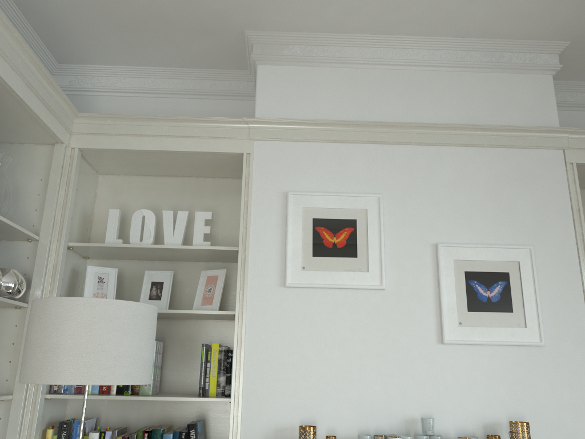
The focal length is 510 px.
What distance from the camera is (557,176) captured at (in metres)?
2.71

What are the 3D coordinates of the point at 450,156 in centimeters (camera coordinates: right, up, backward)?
(85, 34, -273)

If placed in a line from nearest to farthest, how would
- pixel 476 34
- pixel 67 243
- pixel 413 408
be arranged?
pixel 413 408
pixel 67 243
pixel 476 34

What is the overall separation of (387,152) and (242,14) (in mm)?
1067

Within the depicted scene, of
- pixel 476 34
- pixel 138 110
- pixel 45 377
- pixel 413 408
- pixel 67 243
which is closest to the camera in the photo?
pixel 45 377

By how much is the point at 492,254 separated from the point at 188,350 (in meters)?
1.69

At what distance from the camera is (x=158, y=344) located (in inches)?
102

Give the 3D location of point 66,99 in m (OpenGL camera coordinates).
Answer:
(-1.13, 0.60, -2.54)

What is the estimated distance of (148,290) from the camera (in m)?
2.69

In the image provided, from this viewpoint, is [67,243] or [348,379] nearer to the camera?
[348,379]

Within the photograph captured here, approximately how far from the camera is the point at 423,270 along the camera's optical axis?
2.55 metres

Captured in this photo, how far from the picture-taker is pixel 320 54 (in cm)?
286

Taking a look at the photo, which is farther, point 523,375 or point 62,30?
point 62,30

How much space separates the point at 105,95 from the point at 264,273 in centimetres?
164

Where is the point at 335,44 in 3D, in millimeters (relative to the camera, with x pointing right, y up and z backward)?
(244, 991, -2867)

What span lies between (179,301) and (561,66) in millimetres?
2532

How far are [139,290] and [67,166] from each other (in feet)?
2.55

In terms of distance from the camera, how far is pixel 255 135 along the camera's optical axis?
271cm

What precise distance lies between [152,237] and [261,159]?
0.71 metres

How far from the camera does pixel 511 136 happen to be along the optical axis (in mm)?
2751

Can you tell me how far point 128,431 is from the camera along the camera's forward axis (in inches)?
104

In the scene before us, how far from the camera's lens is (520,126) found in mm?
2724

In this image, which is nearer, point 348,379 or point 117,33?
point 348,379
